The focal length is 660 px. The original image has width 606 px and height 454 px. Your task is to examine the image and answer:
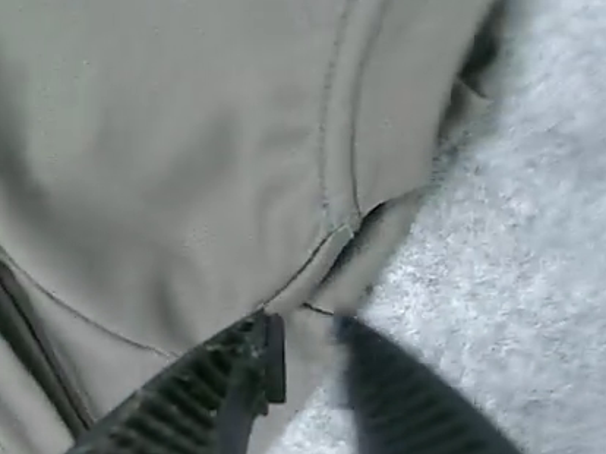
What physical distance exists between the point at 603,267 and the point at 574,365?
30mm

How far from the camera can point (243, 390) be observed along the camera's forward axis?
112 mm

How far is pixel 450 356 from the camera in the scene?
0.618 feet

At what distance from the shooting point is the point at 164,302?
177 millimetres

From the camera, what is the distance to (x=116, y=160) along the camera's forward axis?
166 mm

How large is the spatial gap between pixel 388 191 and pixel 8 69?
0.096 metres

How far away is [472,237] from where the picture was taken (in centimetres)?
17.8

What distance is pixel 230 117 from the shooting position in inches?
6.34

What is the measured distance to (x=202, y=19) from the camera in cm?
16.1

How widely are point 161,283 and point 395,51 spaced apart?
0.084 m

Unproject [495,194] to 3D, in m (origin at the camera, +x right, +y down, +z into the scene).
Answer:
(0.051, -0.009, 0.174)

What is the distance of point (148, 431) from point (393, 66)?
9.6 centimetres

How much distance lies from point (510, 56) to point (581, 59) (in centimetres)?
1.8

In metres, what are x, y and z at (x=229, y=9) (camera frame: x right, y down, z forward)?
(-0.018, -0.052, 0.161)

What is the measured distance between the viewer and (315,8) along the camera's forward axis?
0.520 ft

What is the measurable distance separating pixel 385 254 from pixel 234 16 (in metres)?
0.071

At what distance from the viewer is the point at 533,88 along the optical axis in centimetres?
16.6

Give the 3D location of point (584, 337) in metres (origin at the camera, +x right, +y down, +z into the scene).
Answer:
(0.079, 0.031, 0.185)
